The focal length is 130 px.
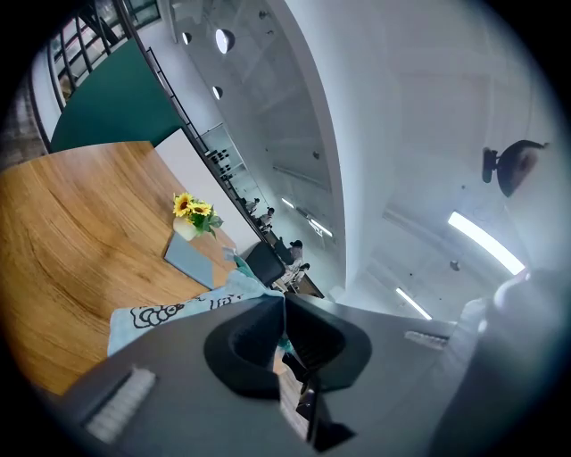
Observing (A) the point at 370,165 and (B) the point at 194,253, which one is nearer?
(B) the point at 194,253

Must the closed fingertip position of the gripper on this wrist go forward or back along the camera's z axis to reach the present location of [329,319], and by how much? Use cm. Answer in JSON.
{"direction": "back", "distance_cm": 4.4}

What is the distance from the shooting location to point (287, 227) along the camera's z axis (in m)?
5.526

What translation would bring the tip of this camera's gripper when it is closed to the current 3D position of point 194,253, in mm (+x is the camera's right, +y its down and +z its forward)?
(-375, 54, 364)

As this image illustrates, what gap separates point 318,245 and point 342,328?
5.524 m

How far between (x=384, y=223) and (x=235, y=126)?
19.138ft

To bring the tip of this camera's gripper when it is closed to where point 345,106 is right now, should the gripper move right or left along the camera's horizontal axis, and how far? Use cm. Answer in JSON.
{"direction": "right", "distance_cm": 60.2}

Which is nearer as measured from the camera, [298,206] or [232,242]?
[232,242]

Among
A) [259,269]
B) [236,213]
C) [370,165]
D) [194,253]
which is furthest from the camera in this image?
[370,165]

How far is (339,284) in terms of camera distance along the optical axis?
4.330m

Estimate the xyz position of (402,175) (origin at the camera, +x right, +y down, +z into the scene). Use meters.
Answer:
(1.974, -0.873, 1.769)

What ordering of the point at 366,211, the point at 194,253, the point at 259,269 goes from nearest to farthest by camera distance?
the point at 194,253 → the point at 259,269 → the point at 366,211

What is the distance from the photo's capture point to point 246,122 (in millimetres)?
4132

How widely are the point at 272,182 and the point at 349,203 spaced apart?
14.599ft

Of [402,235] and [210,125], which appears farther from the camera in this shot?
[210,125]

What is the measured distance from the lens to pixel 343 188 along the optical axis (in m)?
1.621

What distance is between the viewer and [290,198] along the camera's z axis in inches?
224.33

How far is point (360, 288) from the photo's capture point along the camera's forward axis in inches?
155.79

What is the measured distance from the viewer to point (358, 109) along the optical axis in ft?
3.623

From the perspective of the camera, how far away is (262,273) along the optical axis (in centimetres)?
136.8

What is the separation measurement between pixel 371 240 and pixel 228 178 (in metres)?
5.556

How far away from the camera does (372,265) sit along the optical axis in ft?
12.825

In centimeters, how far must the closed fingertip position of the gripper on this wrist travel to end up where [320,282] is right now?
509.3

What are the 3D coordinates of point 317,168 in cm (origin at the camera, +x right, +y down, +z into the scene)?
(83.5, -157.0, 337.4)

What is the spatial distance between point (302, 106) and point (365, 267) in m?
4.898

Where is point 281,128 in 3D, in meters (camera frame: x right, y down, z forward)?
(-0.127, -2.889, 3.451)

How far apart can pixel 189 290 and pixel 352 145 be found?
186.3 centimetres
